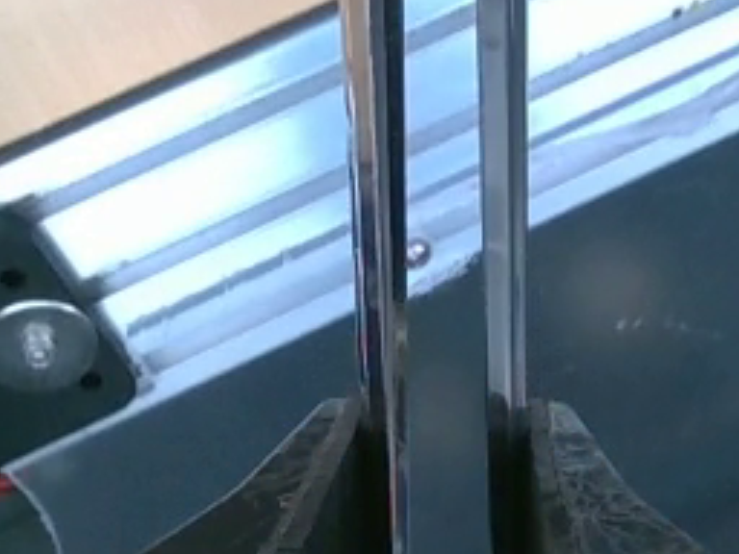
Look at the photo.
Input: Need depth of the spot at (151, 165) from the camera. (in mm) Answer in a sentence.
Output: The spot at (151, 165) is at a depth of 300 millimetres.
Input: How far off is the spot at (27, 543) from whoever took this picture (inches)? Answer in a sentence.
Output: The spot at (27, 543) sits 14.2 inches from the camera.
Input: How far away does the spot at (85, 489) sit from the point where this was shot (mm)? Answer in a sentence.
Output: Seen from the camera, the spot at (85, 489) lies at a depth of 354 millimetres.
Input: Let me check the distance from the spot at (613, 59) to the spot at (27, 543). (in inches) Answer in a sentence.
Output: The segment joining the spot at (613, 59) and the spot at (27, 543) has a length of 9.1 inches.
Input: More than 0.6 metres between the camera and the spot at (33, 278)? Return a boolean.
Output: false
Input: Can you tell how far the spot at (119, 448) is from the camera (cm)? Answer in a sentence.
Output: Along the camera's viewing axis, the spot at (119, 448) is 34.9 centimetres out.
